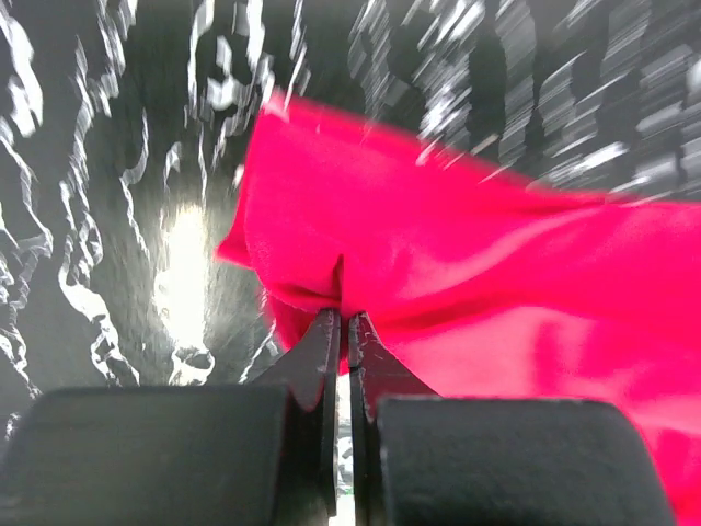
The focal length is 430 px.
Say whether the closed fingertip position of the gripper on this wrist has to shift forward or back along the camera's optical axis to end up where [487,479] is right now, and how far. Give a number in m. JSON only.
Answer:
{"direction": "back", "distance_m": 0.115}

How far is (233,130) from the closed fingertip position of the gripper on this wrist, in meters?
0.155

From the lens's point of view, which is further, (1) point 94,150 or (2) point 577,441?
(1) point 94,150

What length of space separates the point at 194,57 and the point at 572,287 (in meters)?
0.254

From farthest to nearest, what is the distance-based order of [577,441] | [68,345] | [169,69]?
1. [68,345]
2. [169,69]
3. [577,441]

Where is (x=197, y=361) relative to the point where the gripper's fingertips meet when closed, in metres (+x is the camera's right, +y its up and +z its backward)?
(-0.096, -0.040, -0.121)

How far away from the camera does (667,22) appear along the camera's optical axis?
26.4cm

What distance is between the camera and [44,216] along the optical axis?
245 mm

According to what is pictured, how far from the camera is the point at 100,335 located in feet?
0.855

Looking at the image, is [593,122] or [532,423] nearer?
[532,423]

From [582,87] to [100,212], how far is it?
30.4 cm

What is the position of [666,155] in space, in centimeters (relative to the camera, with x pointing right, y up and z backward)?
(20.8, 7.4, -28.0)

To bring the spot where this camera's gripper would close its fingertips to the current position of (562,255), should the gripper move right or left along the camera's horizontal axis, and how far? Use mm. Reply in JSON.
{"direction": "right", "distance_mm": 123}

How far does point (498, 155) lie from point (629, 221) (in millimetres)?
90

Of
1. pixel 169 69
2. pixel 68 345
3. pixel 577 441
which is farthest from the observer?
pixel 68 345

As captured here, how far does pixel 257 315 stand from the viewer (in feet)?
0.883

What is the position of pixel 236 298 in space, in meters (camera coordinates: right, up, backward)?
(-0.072, -0.020, -0.266)

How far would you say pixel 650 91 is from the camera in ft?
0.889

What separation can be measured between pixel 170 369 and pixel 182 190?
0.113 m

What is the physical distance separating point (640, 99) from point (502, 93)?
0.093 m

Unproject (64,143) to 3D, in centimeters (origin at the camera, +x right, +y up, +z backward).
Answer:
(-16.3, 7.0, -23.9)

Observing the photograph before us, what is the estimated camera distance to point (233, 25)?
23.8 cm

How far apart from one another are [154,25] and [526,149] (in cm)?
23.0

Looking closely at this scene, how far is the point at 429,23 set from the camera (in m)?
0.249

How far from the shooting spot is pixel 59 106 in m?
0.236

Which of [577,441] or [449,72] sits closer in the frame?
[577,441]

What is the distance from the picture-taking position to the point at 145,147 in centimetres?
24.5
